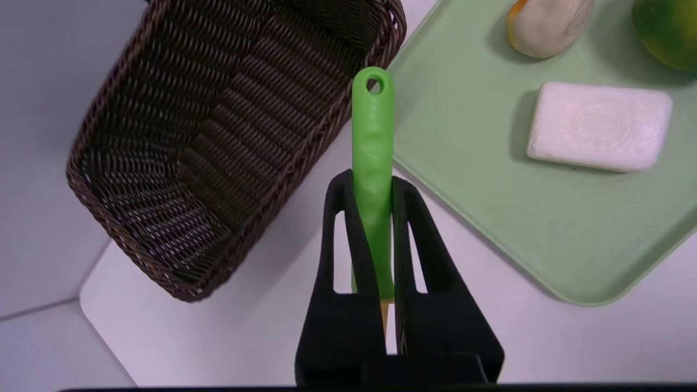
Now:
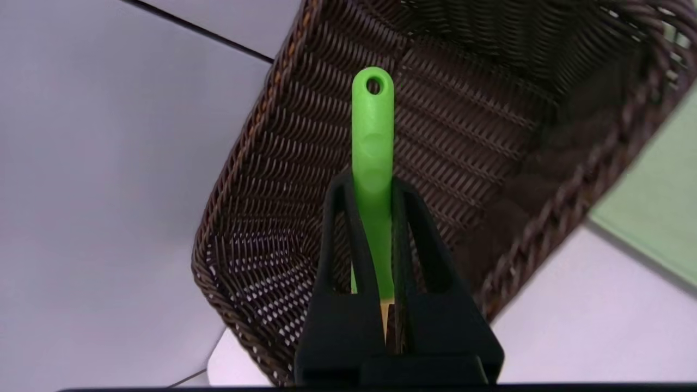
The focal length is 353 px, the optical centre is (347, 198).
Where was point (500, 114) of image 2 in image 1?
[331, 71]
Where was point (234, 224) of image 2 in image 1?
[111, 139]
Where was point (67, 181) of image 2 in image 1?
out of view
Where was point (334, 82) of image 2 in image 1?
[206, 29]
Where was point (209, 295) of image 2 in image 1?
[82, 196]
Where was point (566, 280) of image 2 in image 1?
hidden
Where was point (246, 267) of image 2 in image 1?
[121, 180]
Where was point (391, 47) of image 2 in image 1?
[257, 10]
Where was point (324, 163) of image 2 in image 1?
[199, 99]
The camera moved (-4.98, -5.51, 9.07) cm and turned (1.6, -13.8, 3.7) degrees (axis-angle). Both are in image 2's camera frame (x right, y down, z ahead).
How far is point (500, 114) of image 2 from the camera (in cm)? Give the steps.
In image 1: (331, 71)
Lens distortion: small
With the camera's turn undone = (331, 71) rotated by (-1.6, 13.8, -3.7) degrees = (409, 79)
Parallax in x = 409 - 500 = -91 px
Pixels from centre = 409 - 347 = 62 px
Depth = (focal length × move right - pixels from centre × move ahead) / parallax = (353 × (-4.98) - 62 × 9.07) / (-91) = (-1757.94 - 562.34) / (-91) = -2320.28 / (-91) = 25.5 cm
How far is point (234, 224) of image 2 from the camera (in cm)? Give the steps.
In image 1: (111, 139)
Lens distortion: small
With the camera's turn undone = (111, 139) rotated by (-1.6, 13.8, -3.7) degrees = (217, 166)
Parallax in y = 166 - 224 = -58 px
Pixels from centre = 166 - 198 = -32 px
Depth = (focal length × move down - pixels from centre × move ahead) / parallax = (353 × (-5.51) - (-32) × 9.07) / (-58) = (-1945.03 - (-290.24)) / (-58) = -1654.79 / (-58) = 28.5 cm
